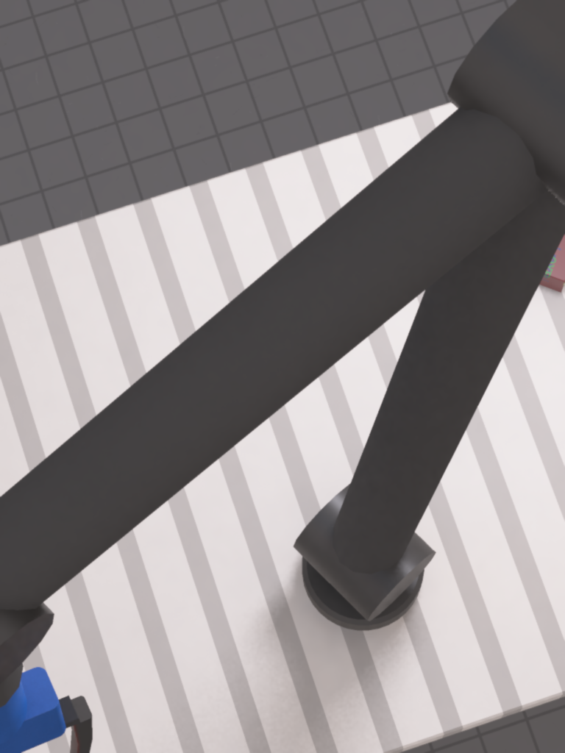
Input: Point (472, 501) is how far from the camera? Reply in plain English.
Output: About 1.76m from the camera.
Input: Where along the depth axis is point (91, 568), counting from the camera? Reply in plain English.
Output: 1.75m, roughly.
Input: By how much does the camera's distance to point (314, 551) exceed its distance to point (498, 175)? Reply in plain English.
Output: Roughly 0.64m farther from the camera.
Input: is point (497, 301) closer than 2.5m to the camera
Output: yes
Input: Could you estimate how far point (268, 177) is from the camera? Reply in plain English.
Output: That's 1.84m.
